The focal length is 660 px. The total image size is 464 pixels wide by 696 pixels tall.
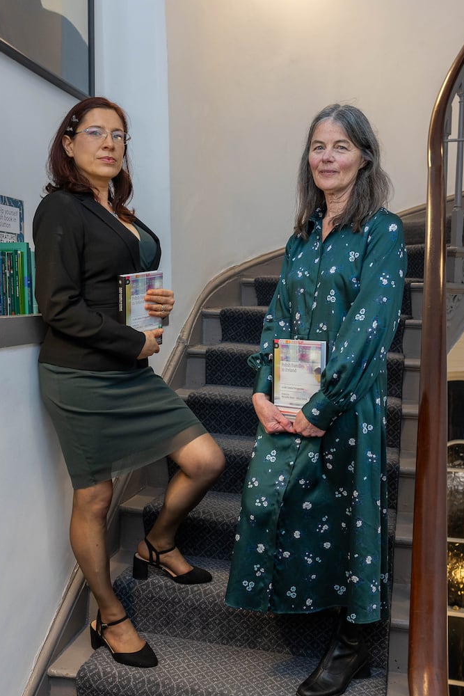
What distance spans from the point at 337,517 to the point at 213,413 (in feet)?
3.69

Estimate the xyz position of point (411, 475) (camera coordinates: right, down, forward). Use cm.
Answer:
(61, 43, 221)

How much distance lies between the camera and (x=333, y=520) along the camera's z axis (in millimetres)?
1690

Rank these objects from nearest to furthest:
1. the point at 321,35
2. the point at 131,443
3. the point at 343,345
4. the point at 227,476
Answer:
the point at 343,345
the point at 131,443
the point at 227,476
the point at 321,35

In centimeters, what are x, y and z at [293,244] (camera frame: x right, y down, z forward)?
(18, -29, 187)

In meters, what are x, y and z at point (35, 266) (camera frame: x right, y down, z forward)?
(-0.54, -0.22, 1.80)

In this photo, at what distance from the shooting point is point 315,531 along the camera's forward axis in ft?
5.53

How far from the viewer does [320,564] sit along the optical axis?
1.69 meters

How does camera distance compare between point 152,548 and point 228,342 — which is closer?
point 152,548

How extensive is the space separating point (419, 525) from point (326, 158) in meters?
1.01

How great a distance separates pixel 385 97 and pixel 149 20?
203 cm

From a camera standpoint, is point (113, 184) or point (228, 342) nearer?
point (113, 184)

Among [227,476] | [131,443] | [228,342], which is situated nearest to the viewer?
[131,443]

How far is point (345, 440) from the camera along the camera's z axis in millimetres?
1655

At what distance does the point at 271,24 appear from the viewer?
4.00 m

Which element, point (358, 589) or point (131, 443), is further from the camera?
point (131, 443)

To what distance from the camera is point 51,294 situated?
5.61 feet

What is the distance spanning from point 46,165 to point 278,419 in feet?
3.66

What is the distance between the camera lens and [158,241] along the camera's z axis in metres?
2.09

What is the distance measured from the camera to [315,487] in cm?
169

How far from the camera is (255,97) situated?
3979 mm

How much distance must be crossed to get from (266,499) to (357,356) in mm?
444

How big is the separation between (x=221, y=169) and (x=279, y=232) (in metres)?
0.57
